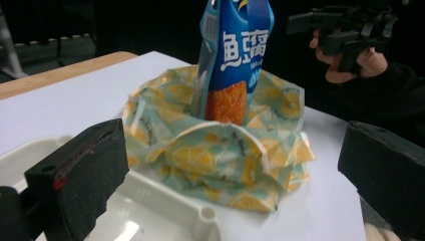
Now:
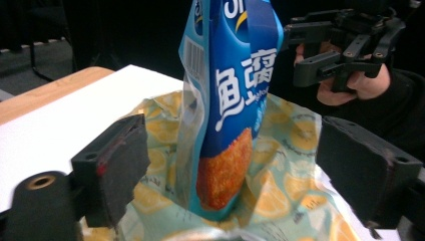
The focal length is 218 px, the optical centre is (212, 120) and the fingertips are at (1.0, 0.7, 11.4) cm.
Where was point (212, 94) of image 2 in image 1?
[220, 45]
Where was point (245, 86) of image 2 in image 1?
[242, 50]
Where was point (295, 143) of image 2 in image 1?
[283, 111]
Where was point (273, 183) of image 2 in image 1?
[258, 120]
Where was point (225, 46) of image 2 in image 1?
[230, 18]
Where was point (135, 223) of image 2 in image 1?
[163, 129]
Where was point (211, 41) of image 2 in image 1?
[222, 13]
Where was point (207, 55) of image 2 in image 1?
[219, 21]
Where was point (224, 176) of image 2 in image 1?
[224, 111]
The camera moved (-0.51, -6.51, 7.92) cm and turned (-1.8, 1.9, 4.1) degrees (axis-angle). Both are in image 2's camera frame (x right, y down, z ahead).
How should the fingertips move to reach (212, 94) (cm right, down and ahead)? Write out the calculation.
Match in image 1: (220, 45)
Lens distortion: small
Corrected for the turn = (220, 45) rotated by (1.8, -1.9, -4.1) degrees = (207, 37)
Shift in y = 37 - 94 = -57 px
Pixels from centre = 37 - 120 = -83 px
Depth = (focal length * move down - pixels from centre * move ahead) / shift = (218 * (-6.51) - (-83) * 7.92) / (-57) = (-1419.18 - (-657.36)) / (-57) = -761.82 / (-57) = 13.4 cm
Right of the camera = (x - centre x) * depth / focal length = (212 - 212) * 13.4 / 218 = 0.0 cm
Down from the camera = (y - centre y) * depth / focal length = (94 - 120) * 13.4 / 218 = -1.6 cm
Offset = (right, down, depth) - fingertips = (0.0, -1.6, 13.4) - (1.0, 0.7, 11.4) = (-1.0, -2.3, 2.0) cm
Between the fingers? no
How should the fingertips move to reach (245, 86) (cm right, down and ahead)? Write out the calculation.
Match in image 1: (242, 50)
Lens distortion: small
Corrected for the turn = (242, 50) rotated by (1.8, -1.9, -4.1) degrees = (230, 41)
Shift in y = 41 - 86 = -45 px
Pixels from centre = 41 - 120 = -79 px
Depth = (focal length * move down - pixels from centre * move ahead) / shift = (218 * (-6.51) - (-79) * 7.92) / (-45) = (-1419.18 - (-625.68)) / (-45) = -793.5 / (-45) = 17.6 cm
Right of the camera = (x - centre x) * depth / focal length = (245 - 212) * 17.6 / 218 = 2.7 cm
Down from the camera = (y - centre y) * depth / focal length = (86 - 120) * 17.6 / 218 = -2.7 cm
Offset = (right, down, depth) - fingertips = (2.7, -2.7, 17.6) - (1.0, 0.7, 11.4) = (1.7, -3.4, 6.2) cm
Between the fingers? no
